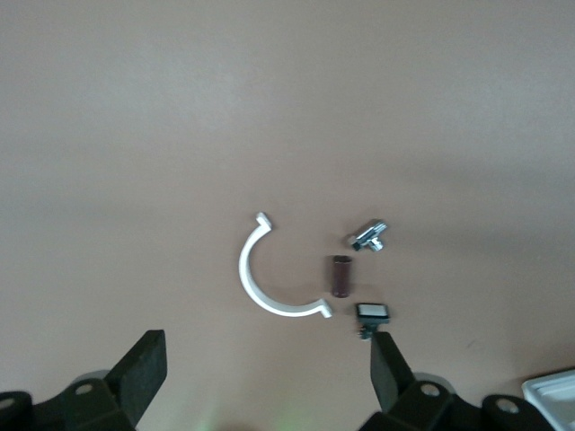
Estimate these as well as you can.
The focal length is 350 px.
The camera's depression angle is 75°.
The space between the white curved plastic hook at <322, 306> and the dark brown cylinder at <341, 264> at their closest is 1.9 cm.
